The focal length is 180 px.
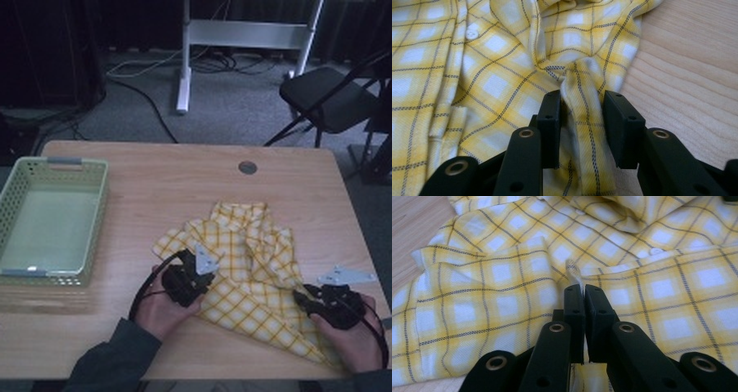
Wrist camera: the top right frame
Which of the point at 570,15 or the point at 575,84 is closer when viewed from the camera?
the point at 575,84

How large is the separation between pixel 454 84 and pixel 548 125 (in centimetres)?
8.0

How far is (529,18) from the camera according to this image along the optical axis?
11.3cm

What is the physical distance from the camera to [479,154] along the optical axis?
0.086 meters

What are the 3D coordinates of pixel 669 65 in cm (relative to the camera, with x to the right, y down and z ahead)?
(7.8, -2.5, 13.1)

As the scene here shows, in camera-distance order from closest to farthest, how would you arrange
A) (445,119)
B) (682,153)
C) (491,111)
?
(682,153), (445,119), (491,111)

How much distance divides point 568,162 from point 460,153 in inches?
2.10

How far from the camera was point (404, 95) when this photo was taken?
0.103m

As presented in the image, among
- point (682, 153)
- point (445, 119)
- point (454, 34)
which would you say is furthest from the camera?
point (454, 34)

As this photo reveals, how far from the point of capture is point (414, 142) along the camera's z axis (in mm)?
88

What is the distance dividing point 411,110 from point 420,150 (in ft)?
0.105

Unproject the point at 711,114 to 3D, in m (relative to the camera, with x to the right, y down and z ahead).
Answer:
(0.095, 0.010, 0.113)

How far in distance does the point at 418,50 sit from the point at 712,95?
0.204 meters

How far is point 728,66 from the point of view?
129mm

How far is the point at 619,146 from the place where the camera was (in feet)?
0.246

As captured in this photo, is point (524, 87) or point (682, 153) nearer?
point (682, 153)

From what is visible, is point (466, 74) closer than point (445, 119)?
No

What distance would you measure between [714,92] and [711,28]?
0.203 ft

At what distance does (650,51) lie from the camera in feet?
0.448

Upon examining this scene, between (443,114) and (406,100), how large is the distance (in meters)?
0.031

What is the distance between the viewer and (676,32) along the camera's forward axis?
0.474ft

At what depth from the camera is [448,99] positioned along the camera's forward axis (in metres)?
0.097

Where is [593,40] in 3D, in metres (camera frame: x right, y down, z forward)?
(0.023, -0.045, 0.138)
